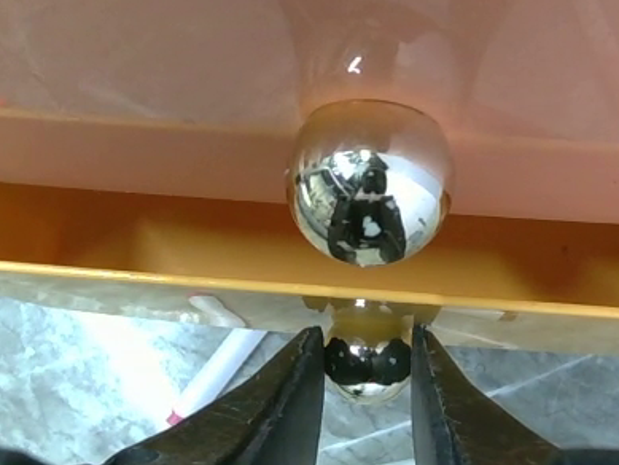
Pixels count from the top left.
the point at (51, 139) depth (from camera) - 11.2cm.
the point at (549, 137) depth (from camera) - 9.2cm.
the point at (116, 59) depth (from camera) - 9.1cm.
the point at (417, 225) depth (from camera) - 8.7cm.
the point at (350, 355) depth (from camera) - 13.7cm.
